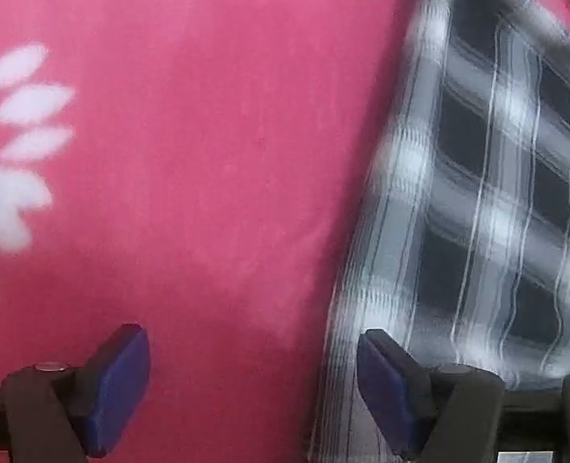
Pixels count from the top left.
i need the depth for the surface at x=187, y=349 17.2 centimetres
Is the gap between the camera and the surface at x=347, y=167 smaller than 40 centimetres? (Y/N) Y
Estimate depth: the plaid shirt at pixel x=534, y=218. 24.8 centimetres
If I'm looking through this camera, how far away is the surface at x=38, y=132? 16.0 centimetres
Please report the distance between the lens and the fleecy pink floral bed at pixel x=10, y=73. 15.8 centimetres
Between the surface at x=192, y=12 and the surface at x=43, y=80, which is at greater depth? the surface at x=192, y=12
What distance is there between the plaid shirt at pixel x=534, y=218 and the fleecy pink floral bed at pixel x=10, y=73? 21.2 centimetres
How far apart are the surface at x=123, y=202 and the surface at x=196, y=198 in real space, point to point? 2.3 centimetres
